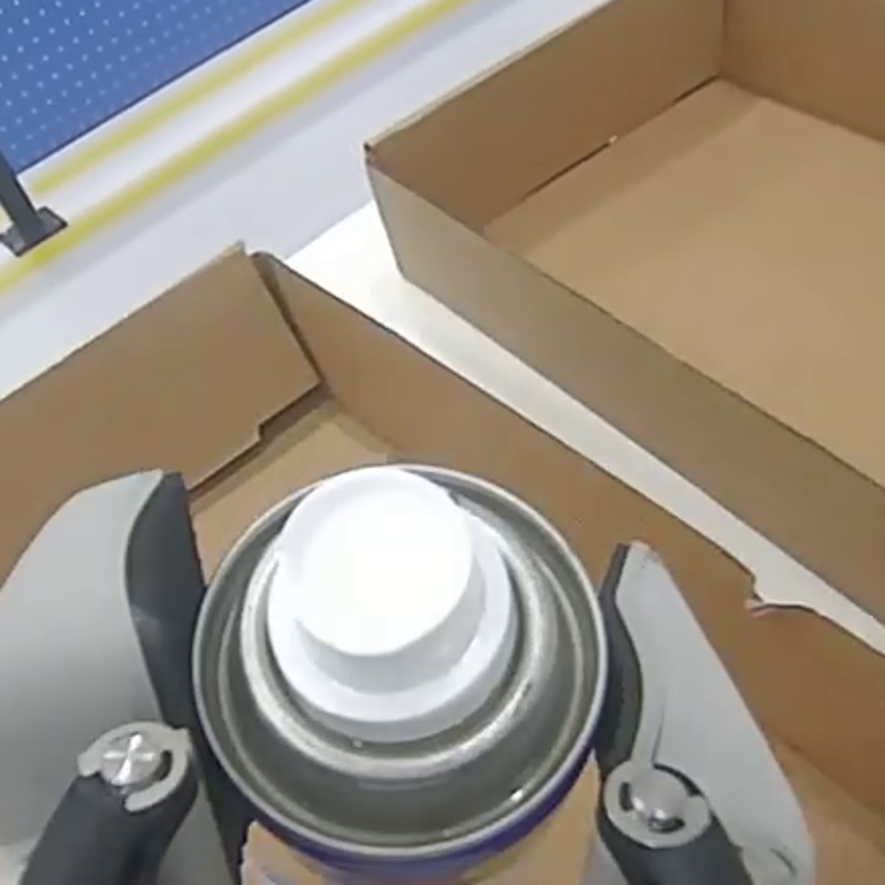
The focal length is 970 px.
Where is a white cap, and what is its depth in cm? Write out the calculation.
Position in the image: (387, 596)
Endpoints: (392, 466), (392, 740)
Apparent size = 740 − 466 = 274 px
True size ≈ 2.9 cm
Depth = focal length × true size ÷ apparent size = 970 × 2.9 ÷ 274 = 10.3 cm
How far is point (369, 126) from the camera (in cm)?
207.2
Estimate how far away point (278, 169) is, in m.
2.063
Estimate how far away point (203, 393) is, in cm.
37.6
